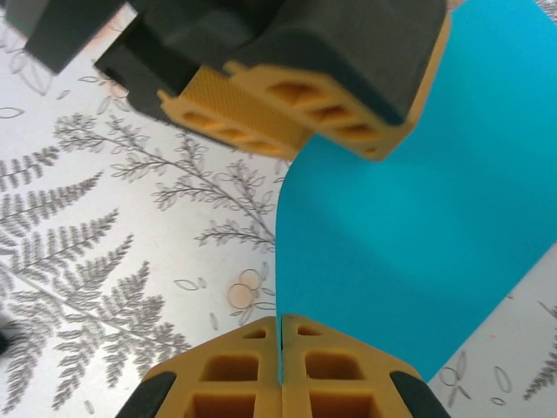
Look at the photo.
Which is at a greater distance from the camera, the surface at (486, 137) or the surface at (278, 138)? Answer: surface at (486, 137)
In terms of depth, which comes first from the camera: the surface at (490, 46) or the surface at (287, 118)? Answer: surface at (287, 118)
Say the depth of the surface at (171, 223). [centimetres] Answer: 14.1
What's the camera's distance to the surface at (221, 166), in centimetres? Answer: 14.6
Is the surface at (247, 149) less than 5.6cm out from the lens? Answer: No.
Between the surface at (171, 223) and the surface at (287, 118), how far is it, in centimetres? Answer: 7.0
